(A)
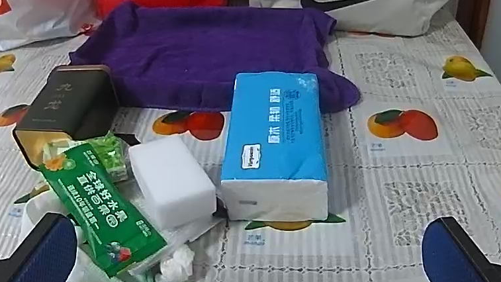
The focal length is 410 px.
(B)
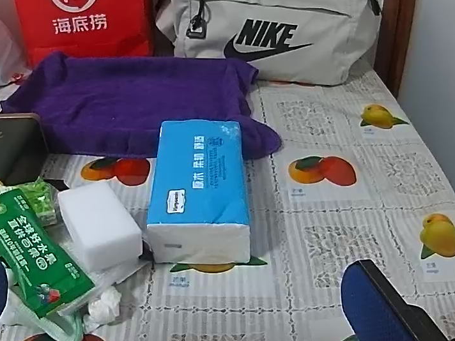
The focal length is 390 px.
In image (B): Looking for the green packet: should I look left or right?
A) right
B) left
B) left
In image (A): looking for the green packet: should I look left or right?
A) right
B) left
B) left
